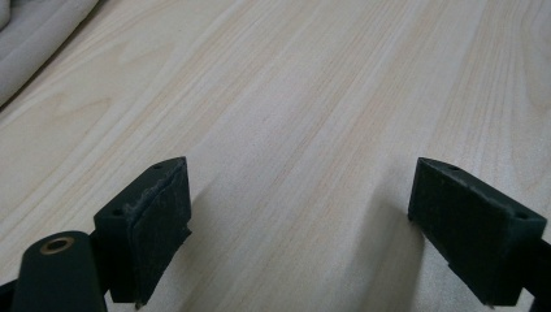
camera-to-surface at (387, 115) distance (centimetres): 12.8
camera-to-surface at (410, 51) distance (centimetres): 14.8
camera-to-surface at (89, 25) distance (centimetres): 15.4
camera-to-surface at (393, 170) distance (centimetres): 11.5
